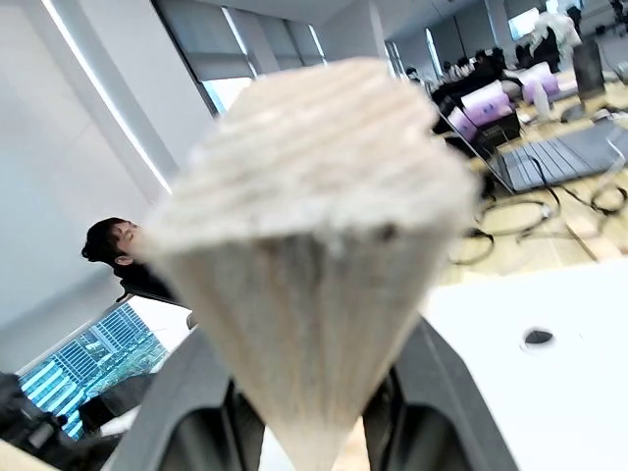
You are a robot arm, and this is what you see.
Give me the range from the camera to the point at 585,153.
I'd say 620 mm.

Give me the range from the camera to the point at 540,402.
I'd say 258 mm.

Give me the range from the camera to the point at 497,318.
I'd say 356 mm.

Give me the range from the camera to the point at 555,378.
I'd say 270 mm.

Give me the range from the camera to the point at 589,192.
I'd say 500 mm.

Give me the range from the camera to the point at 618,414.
I'd say 222 mm.

